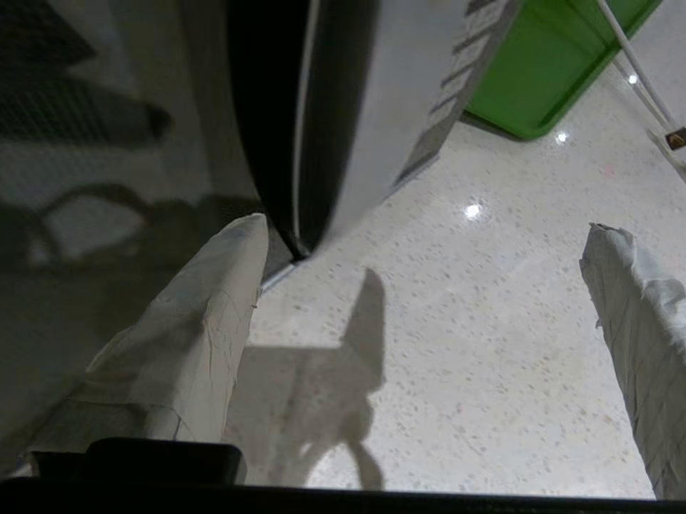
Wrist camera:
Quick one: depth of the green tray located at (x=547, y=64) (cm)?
41.3 cm.
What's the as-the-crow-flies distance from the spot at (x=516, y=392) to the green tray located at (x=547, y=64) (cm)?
30.7 cm.
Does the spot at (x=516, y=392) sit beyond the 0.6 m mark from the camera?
No.
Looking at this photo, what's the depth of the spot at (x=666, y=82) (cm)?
43.1 cm.
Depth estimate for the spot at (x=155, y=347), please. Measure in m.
0.082 m.
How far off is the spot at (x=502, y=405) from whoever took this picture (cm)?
28.0 cm.
